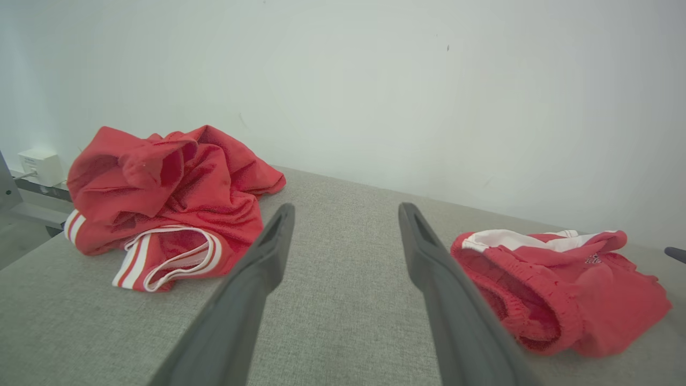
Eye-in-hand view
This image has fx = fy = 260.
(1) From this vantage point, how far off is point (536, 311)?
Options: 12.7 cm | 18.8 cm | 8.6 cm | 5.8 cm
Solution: 18.8 cm
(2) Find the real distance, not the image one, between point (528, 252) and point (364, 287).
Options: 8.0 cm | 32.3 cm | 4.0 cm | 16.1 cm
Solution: 16.1 cm
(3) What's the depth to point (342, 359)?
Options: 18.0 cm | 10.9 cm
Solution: 18.0 cm
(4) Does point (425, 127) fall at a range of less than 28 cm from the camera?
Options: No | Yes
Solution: No
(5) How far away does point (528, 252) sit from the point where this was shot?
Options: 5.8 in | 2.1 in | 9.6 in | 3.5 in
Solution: 9.6 in
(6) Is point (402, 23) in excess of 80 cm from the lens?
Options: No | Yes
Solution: No
